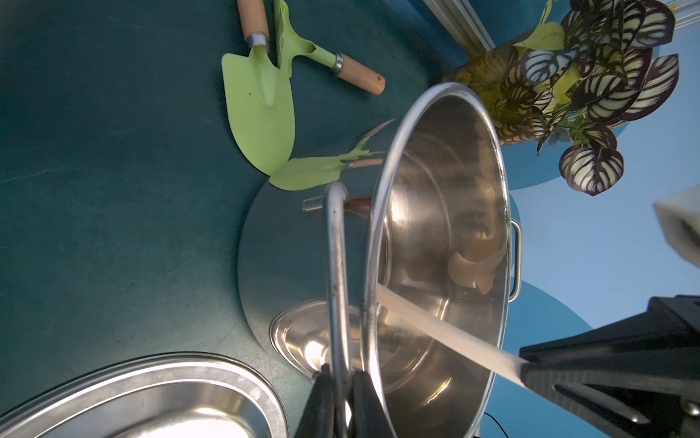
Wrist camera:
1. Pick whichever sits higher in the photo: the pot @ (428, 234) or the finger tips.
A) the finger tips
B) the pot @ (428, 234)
B
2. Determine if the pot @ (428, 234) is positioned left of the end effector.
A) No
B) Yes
A
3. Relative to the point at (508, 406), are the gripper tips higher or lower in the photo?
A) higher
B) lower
A
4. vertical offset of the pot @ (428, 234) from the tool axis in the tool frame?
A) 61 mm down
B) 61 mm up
A
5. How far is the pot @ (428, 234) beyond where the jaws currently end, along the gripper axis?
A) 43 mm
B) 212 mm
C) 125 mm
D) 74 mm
B
